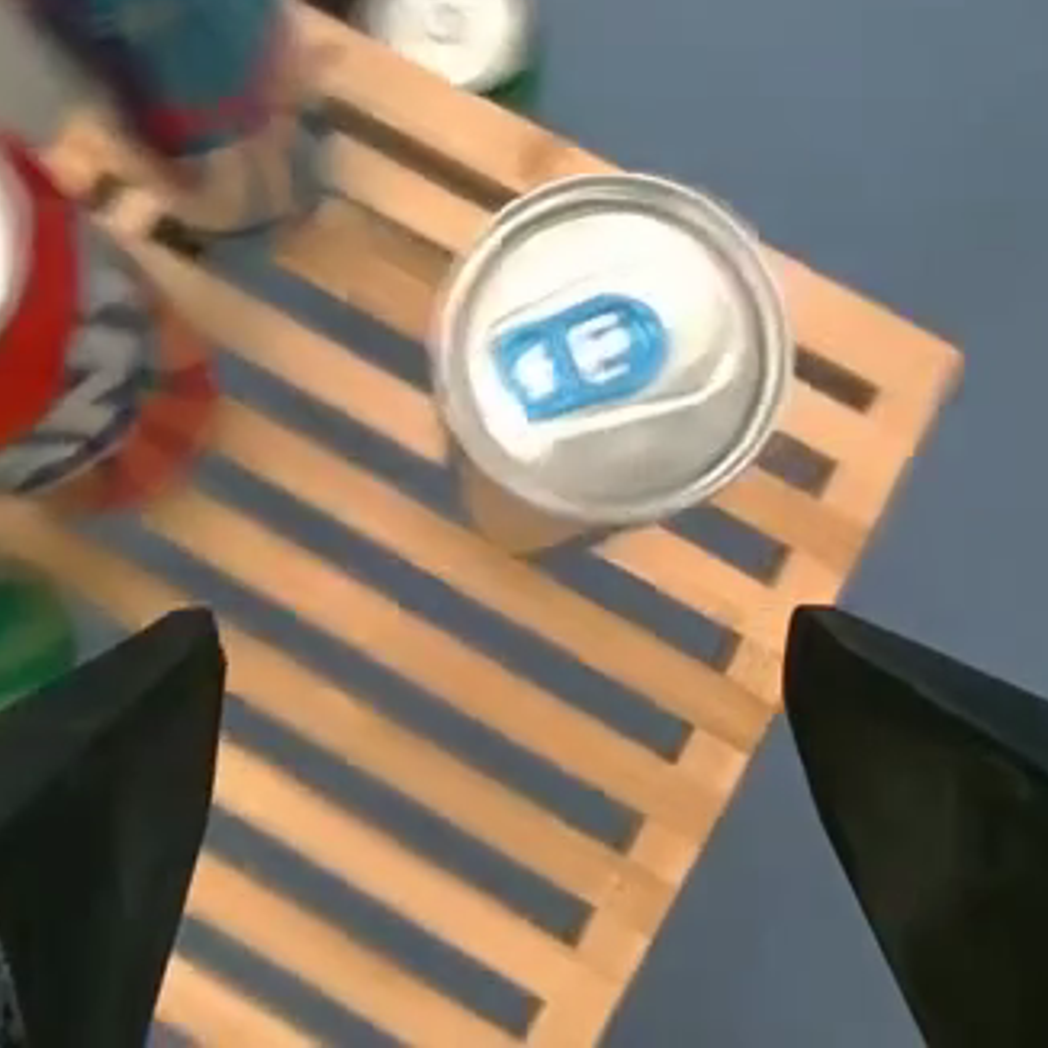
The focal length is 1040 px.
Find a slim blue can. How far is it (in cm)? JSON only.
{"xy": [609, 364], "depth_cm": 13.5}
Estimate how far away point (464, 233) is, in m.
0.295
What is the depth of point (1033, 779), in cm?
6.9
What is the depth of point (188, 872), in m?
0.095
